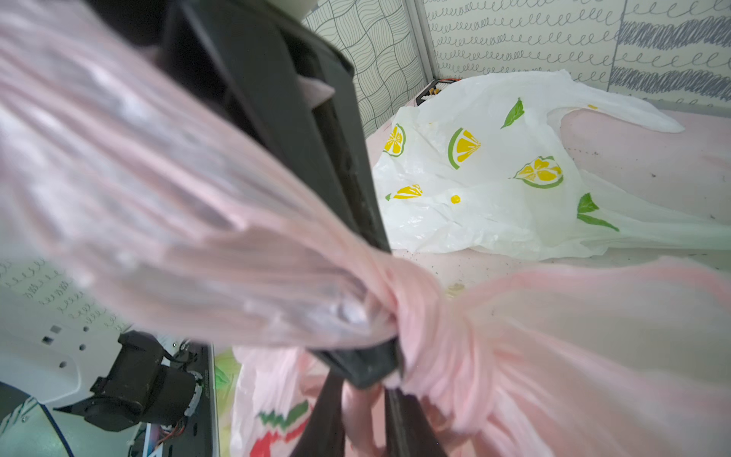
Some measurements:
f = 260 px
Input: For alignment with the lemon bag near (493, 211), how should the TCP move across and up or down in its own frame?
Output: Right by 14.2 cm, down by 2.6 cm
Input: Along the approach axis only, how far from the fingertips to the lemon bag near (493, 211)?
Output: Approx. 19.4 cm
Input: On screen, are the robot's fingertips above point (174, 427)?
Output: Yes
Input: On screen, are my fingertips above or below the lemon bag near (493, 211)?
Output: Below
